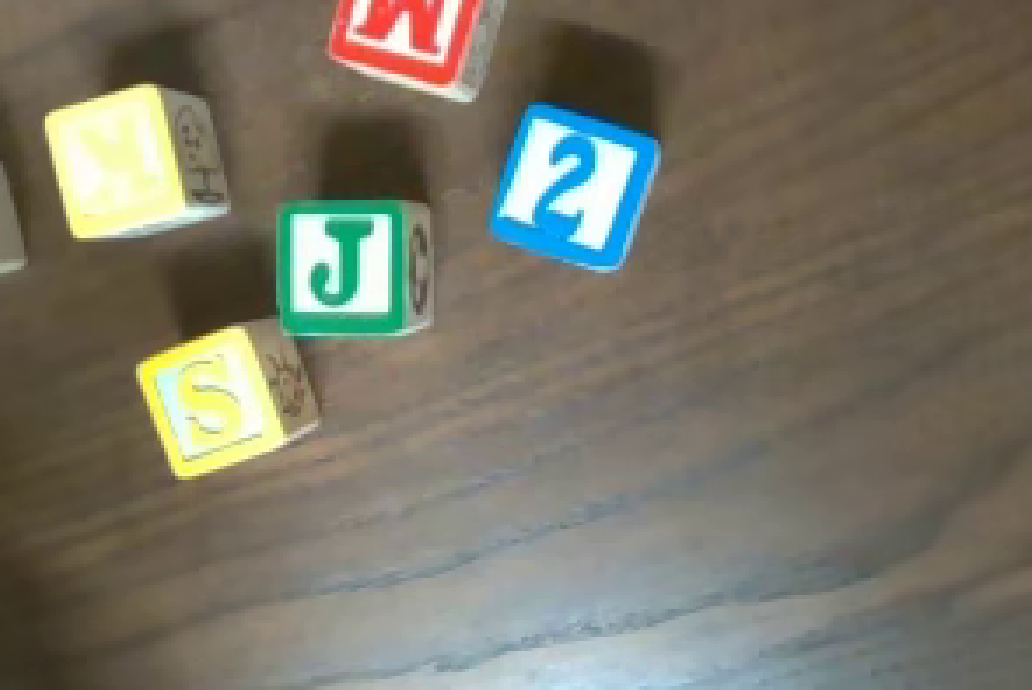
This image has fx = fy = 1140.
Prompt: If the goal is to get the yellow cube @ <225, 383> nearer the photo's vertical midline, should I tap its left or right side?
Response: Left.

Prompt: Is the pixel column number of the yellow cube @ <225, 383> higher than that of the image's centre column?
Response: No.

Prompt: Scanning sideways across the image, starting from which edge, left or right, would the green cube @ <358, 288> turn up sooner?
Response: Left.

